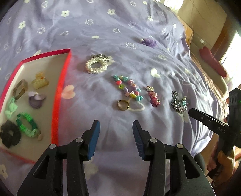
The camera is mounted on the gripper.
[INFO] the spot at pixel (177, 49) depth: 52 cm
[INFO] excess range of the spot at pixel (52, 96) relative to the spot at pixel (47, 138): 4 cm
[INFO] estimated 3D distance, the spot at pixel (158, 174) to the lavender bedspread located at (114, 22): 57 cm
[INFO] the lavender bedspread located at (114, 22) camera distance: 38 cm
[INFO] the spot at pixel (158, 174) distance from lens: 4 cm
